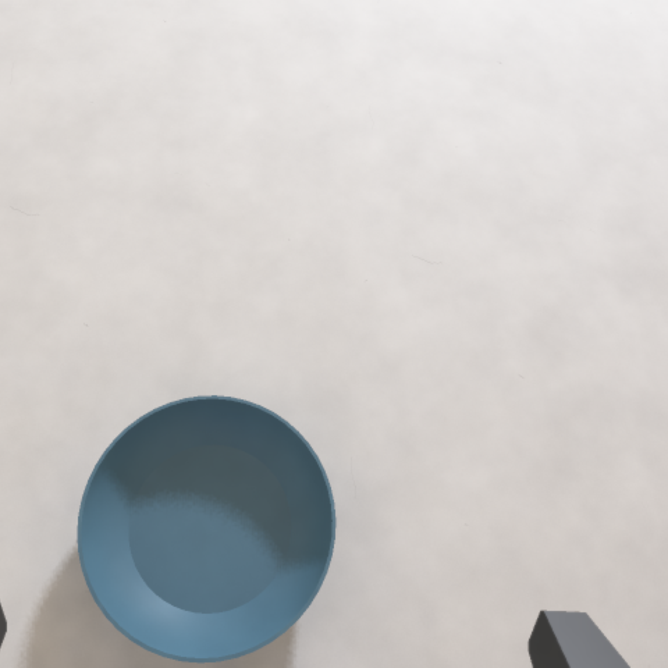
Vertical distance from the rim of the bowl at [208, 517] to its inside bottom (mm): 32
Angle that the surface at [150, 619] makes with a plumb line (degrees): 40
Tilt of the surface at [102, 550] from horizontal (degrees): 53
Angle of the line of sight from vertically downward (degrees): 26
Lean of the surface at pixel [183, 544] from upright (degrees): 90
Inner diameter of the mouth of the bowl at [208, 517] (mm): 144
